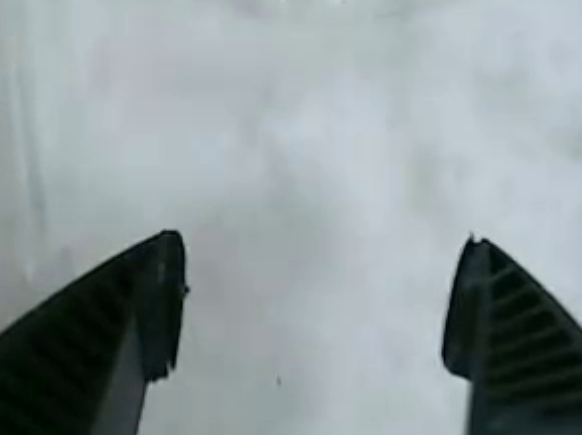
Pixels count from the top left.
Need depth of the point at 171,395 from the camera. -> 15.2 cm
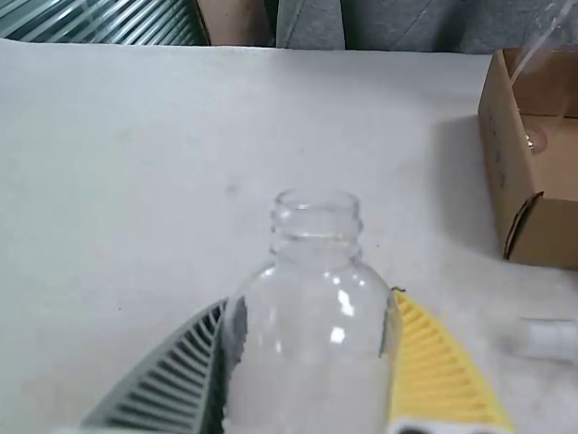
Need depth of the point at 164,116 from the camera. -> 40.0 cm
